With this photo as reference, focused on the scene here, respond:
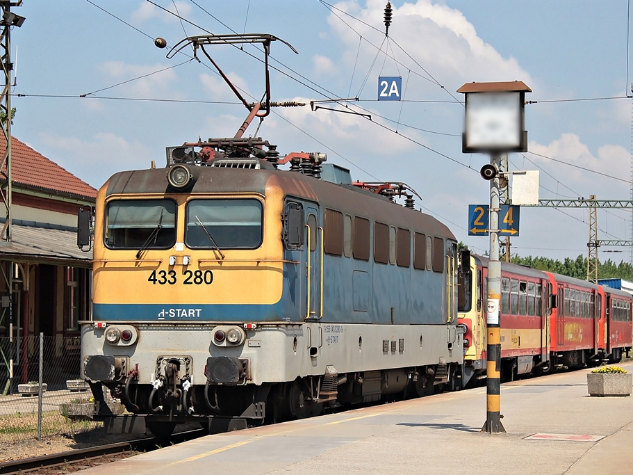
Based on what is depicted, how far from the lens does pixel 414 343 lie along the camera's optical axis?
1992 cm

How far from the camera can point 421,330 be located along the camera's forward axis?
66.7ft

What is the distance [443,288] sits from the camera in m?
22.0

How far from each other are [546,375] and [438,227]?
42.6 feet

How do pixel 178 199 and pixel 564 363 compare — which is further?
pixel 564 363

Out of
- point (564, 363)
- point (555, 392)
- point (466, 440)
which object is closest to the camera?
point (466, 440)

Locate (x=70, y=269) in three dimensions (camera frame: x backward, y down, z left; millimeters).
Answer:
(-30544, 908, 6991)

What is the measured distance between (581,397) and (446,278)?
371cm

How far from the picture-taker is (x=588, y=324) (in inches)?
1559

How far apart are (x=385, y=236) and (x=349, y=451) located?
7.36 m

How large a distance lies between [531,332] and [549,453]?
784 inches

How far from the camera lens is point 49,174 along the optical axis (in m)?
31.6

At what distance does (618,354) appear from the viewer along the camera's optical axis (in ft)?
155

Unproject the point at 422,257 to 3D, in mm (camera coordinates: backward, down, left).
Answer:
(-20554, 387, -2029)

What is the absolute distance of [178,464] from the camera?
423 inches

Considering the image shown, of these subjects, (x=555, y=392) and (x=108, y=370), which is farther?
(x=555, y=392)

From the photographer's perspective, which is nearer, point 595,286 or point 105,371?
point 105,371

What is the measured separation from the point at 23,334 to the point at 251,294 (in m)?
14.6

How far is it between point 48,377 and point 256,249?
49.1 feet

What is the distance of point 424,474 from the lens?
1003 cm

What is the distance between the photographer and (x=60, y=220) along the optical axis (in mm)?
30798

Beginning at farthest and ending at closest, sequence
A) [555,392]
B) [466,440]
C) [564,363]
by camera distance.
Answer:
[564,363] > [555,392] > [466,440]

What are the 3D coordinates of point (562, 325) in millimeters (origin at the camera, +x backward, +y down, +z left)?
(-34901, 2860, -8036)
